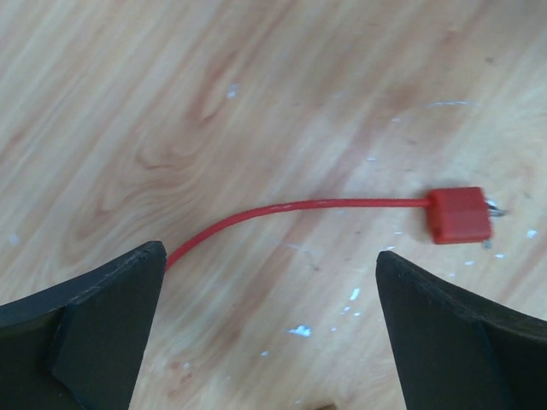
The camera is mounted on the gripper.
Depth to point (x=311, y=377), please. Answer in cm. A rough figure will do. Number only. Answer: 24
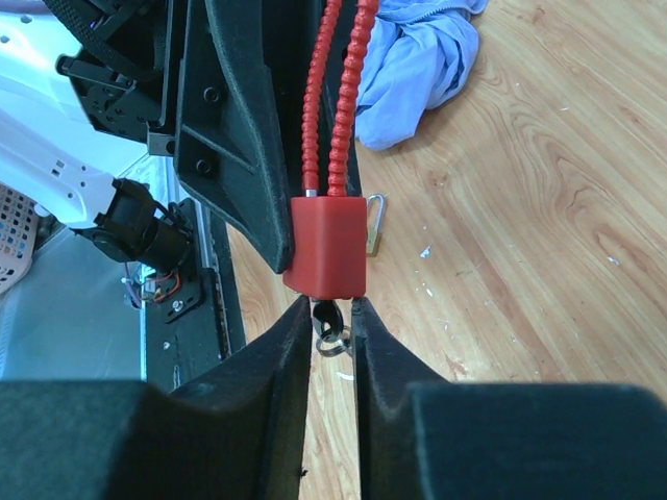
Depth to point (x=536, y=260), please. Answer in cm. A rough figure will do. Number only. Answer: 37
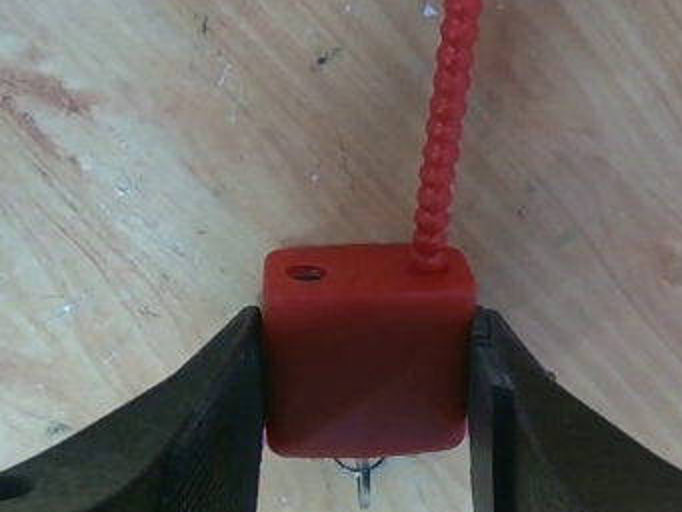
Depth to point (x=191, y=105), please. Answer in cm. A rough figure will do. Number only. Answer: 13
